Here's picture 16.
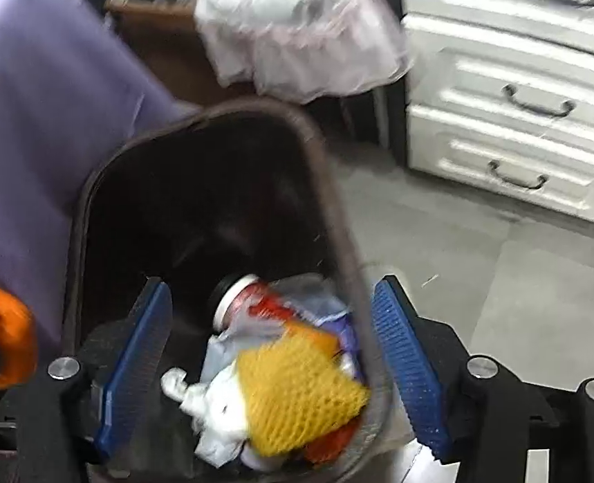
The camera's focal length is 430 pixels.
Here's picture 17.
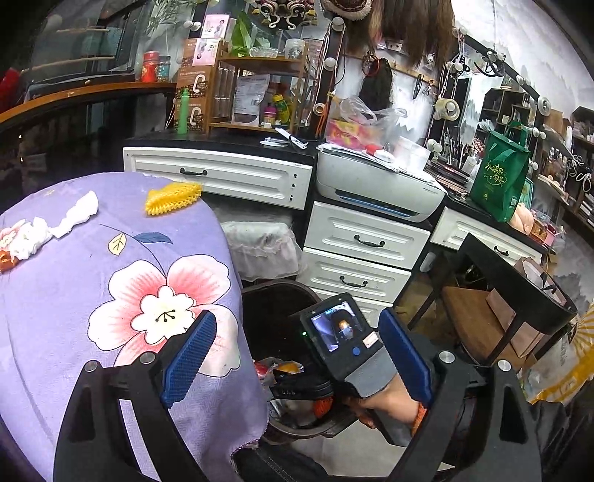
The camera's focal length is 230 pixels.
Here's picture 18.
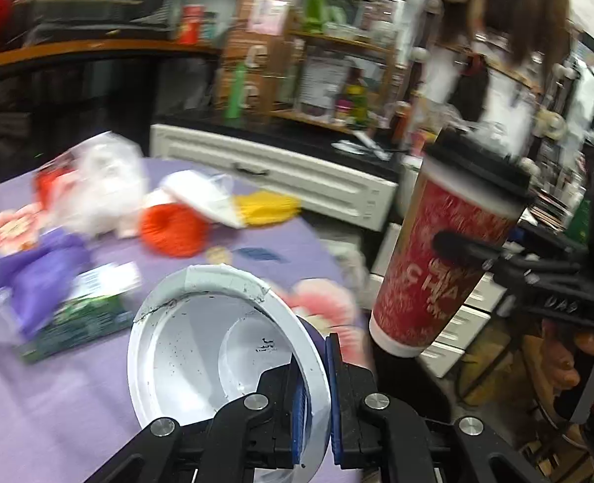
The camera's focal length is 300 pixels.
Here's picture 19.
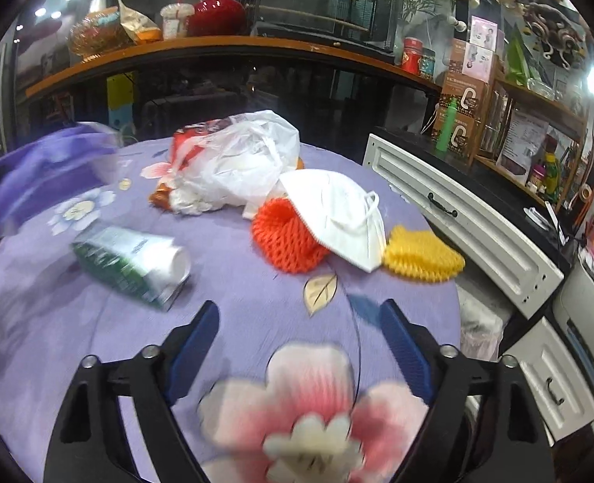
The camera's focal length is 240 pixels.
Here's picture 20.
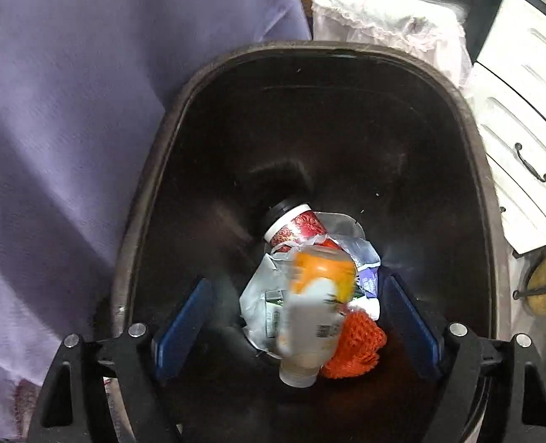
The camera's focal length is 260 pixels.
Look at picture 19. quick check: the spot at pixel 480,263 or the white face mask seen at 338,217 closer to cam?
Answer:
white face mask seen at 338,217
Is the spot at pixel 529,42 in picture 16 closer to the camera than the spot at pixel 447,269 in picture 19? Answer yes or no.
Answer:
no
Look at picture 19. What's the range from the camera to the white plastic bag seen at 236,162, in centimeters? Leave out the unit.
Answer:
26.4
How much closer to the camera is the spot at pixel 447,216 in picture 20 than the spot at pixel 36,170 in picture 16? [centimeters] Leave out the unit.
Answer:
11.9
